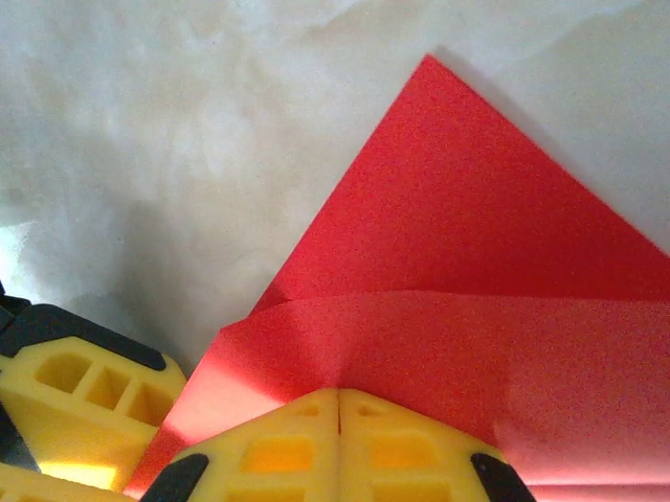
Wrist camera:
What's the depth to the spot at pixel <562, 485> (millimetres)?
The camera is 67 millimetres from the spot at pixel <562, 485>.
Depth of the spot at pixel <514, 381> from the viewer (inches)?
Looks like 3 inches.
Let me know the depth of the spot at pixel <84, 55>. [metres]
Depth: 0.11 metres.
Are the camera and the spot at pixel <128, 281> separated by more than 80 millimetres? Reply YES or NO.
YES
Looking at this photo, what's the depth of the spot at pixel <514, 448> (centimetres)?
Close to 7 centimetres.
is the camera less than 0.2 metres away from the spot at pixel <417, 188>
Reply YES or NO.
YES
